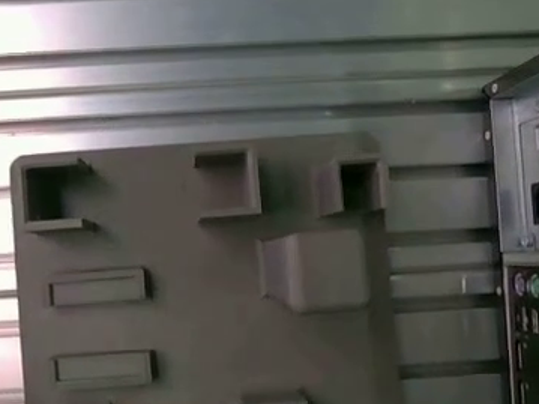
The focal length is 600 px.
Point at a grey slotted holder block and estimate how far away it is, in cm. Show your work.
Location: (201, 286)
Edge pixels: (22, 335), (390, 308)
Size in the image = √((390 − 22)² + (335 − 308)²) = 369 px
Real size ≈ 21.6 cm
Distance = focal length × real size / size in the image = 600 × 21.6 / 369 = 35.1 cm
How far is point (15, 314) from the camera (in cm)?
35.0
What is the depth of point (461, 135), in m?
0.36
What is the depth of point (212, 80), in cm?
35.7
